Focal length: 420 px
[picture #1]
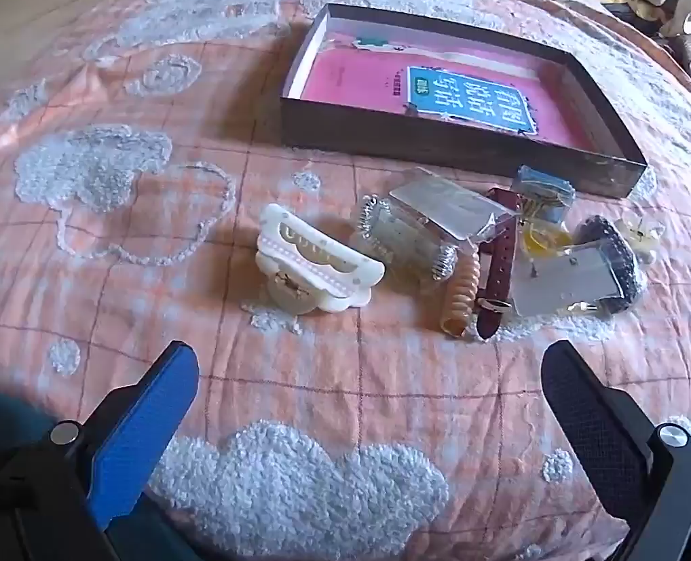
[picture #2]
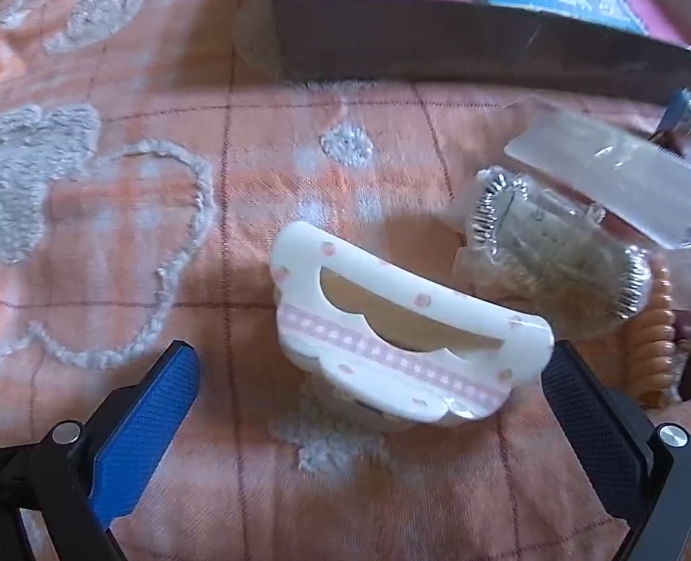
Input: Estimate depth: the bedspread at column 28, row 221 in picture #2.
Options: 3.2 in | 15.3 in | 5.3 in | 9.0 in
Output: 5.3 in
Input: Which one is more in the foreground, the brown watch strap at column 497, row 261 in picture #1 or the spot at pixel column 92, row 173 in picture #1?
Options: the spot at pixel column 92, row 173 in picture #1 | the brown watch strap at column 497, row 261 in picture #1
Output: the brown watch strap at column 497, row 261 in picture #1
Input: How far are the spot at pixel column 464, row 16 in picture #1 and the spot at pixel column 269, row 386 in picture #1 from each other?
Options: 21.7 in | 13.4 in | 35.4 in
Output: 21.7 in
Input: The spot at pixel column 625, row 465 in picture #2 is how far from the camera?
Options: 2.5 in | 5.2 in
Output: 2.5 in
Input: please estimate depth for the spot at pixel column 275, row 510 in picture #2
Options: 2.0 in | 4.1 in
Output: 4.1 in
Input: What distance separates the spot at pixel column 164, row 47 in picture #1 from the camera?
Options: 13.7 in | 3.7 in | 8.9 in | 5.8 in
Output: 13.7 in
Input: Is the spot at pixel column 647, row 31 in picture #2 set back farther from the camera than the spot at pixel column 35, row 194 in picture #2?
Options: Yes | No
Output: Yes
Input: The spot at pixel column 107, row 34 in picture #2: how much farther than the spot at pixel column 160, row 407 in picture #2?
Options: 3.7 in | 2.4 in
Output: 3.7 in
